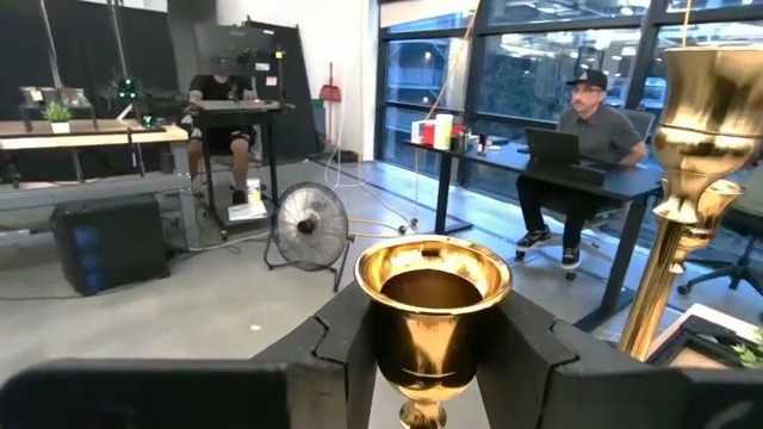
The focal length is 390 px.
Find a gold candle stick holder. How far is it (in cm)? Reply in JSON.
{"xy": [433, 279], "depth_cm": 10.3}
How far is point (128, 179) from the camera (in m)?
2.420
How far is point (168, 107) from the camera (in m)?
2.734
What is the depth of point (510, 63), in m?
4.067
